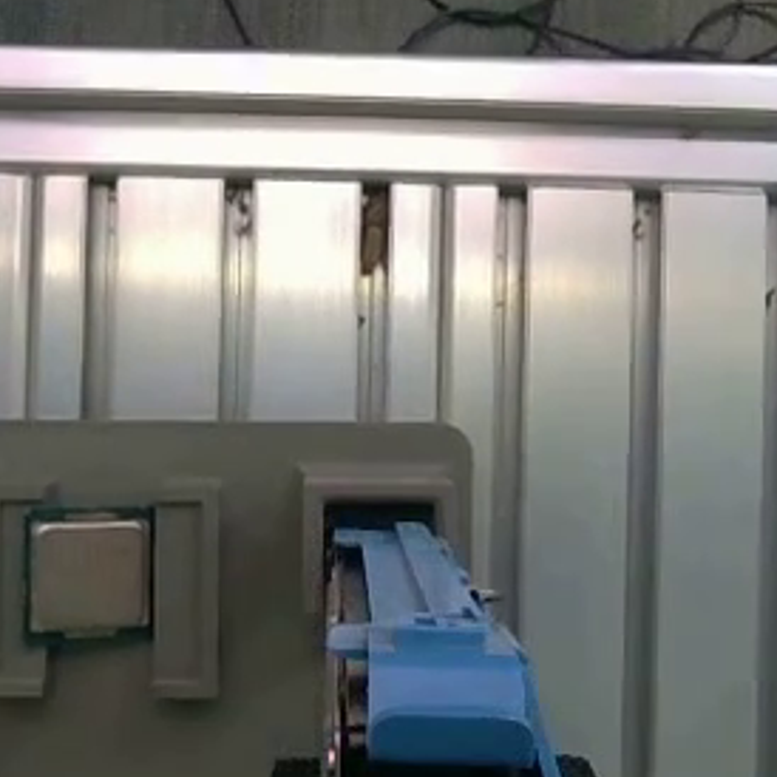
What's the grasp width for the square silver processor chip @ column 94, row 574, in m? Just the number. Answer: 0.032
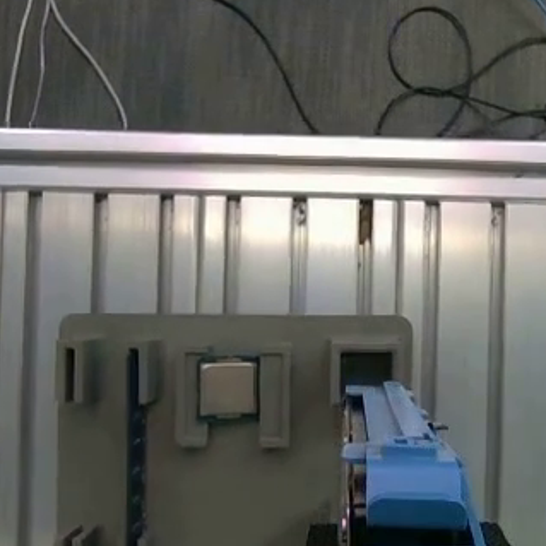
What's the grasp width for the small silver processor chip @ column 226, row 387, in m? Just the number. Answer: 0.032
